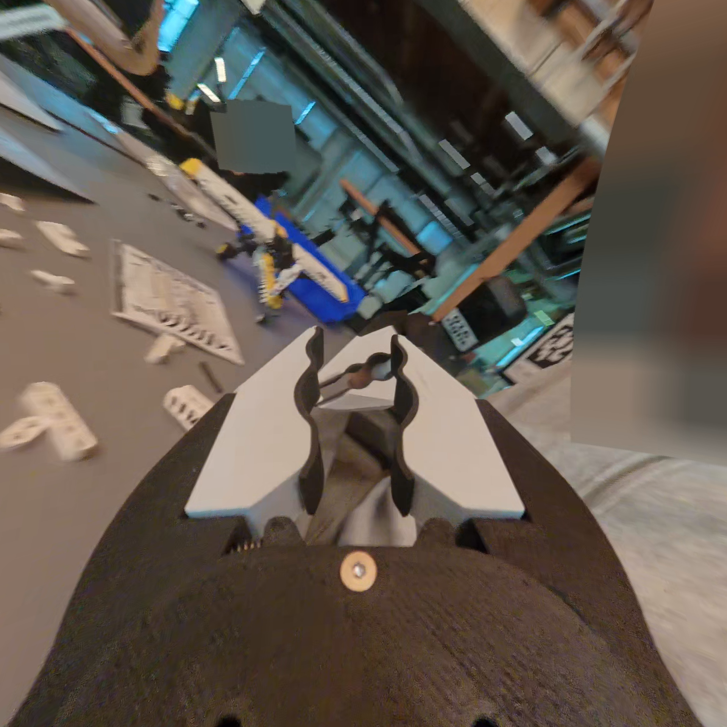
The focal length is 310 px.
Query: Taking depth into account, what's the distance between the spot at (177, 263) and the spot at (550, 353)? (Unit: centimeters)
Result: 93.8 cm
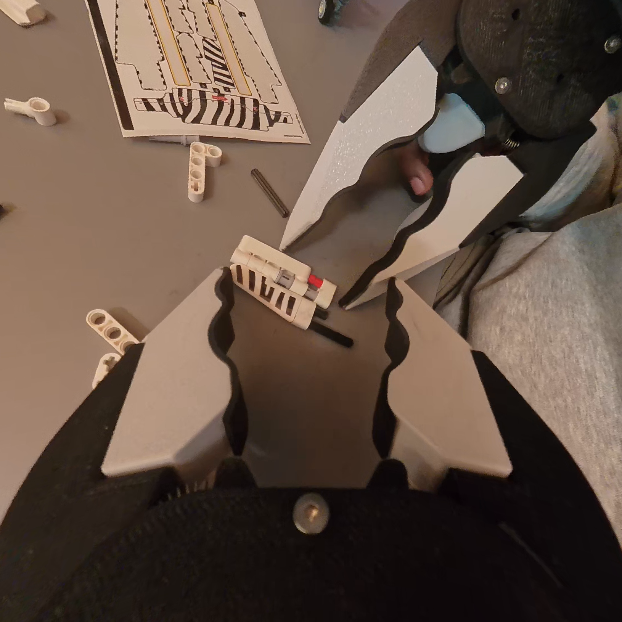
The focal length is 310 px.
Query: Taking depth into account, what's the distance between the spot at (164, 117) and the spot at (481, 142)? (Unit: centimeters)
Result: 16.1 cm
